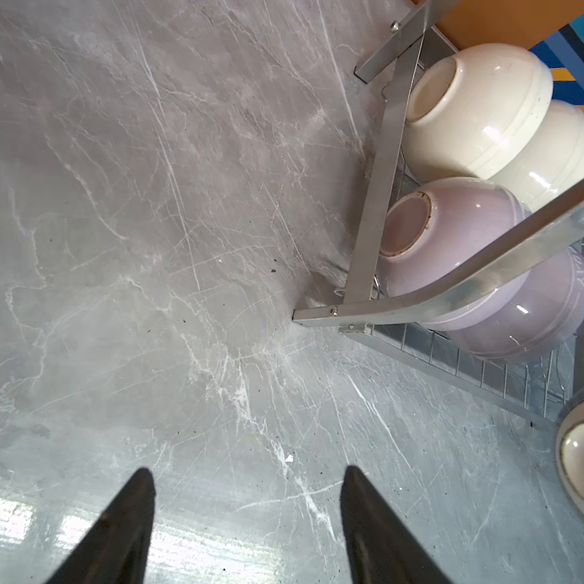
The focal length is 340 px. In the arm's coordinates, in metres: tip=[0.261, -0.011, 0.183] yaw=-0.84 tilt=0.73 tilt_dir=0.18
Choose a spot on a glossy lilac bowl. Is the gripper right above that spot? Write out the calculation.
Glossy lilac bowl: pixel (542, 316)
Going straight down, the gripper lands at: (153, 398)
Error right in the image: about 0.251 m
Error up in the image: about 0.055 m
Image right, in the arm's axes = (cos(yaw), sin(yaw)) = (cos(-0.84), sin(-0.84)) = (0.667, -0.745)
Image up, in the arm's axes = (-sin(yaw), cos(yaw)) = (0.745, 0.667)
Move = error right * image right + error up * image up = 0.251 * (0.667, -0.745) + 0.055 * (0.745, 0.667) = (0.208, -0.150) m
Target = tip + move = (0.261, -0.011) + (0.208, -0.150) = (0.469, -0.161) m
Length of the move = sqrt(0.208^2 + (-0.150)^2) = 0.256 m
Lined up (within 0.02 m)? 0.256 >= 0.02, so no
